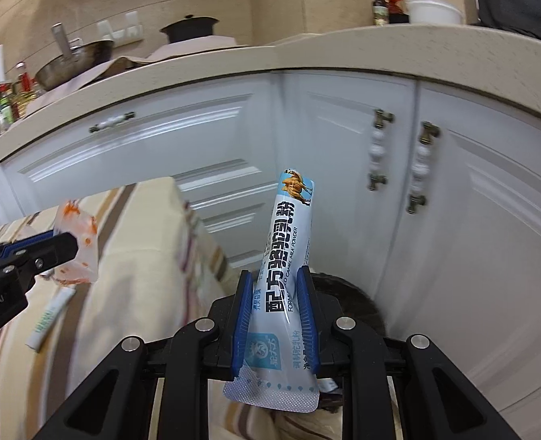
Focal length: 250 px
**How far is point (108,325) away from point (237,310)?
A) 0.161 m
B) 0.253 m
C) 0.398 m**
A

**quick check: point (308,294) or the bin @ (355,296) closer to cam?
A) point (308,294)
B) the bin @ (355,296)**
A

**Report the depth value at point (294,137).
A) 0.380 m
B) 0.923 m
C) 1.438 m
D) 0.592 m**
D

